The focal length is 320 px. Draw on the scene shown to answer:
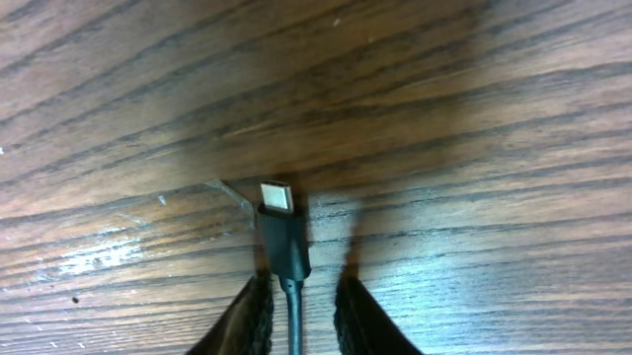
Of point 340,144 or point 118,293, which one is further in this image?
point 118,293

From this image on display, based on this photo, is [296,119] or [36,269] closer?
[296,119]

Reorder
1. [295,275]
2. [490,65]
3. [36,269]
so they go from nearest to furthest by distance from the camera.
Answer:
[490,65] → [295,275] → [36,269]

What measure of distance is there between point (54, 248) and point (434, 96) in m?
0.12

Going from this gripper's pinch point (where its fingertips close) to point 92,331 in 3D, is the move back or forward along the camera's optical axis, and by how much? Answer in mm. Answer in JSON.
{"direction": "forward", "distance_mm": 28}

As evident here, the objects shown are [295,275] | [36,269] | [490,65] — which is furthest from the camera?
[36,269]

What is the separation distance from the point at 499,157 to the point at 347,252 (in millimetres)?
46

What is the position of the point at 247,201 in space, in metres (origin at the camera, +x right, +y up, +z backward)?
(-0.018, -0.007, -0.086)

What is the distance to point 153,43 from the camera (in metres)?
0.07

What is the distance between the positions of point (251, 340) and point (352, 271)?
0.04 metres

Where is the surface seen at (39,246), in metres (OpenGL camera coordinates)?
(-0.088, -0.022, -0.102)

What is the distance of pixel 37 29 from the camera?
2.70 inches

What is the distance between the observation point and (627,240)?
8.1 cm

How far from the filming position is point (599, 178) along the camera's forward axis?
0.241ft

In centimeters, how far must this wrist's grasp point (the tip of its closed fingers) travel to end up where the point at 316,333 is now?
2.5

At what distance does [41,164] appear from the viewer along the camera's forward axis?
0.09 metres

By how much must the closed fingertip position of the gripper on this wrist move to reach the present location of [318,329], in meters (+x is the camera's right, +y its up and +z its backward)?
(0.002, -0.018, -0.014)

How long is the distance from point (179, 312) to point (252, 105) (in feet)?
0.27

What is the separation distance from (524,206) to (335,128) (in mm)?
51

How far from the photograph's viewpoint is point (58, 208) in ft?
0.31

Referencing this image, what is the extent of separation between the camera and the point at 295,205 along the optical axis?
0.278 ft

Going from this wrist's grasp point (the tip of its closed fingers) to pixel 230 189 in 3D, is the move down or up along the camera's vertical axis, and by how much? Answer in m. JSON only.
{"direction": "up", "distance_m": 0.031}

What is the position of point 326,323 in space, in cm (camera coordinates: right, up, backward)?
(0.4, -5.0, -10.7)

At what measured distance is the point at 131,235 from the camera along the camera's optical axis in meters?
0.10

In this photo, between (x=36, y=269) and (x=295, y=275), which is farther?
(x=36, y=269)

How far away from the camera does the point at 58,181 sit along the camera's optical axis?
88mm

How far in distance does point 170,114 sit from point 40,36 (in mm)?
31
